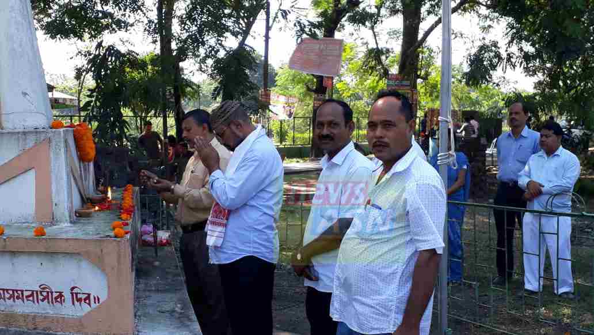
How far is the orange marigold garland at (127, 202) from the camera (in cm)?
473.6
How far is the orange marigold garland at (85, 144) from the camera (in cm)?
459.4
